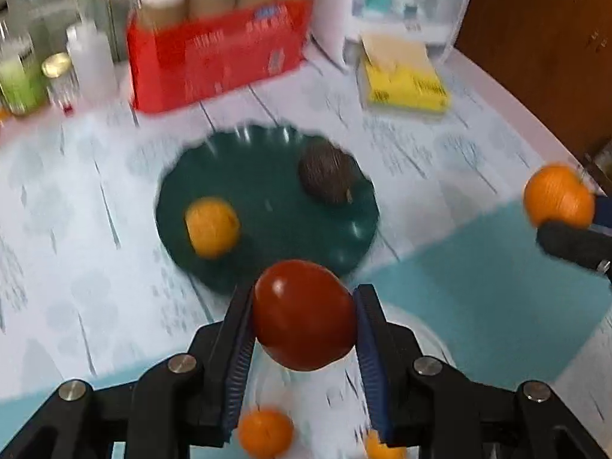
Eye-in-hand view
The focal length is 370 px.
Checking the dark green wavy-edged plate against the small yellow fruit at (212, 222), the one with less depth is the small yellow fruit.
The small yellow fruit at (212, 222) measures 0.049 meters across.
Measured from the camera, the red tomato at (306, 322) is 0.100 meters away.
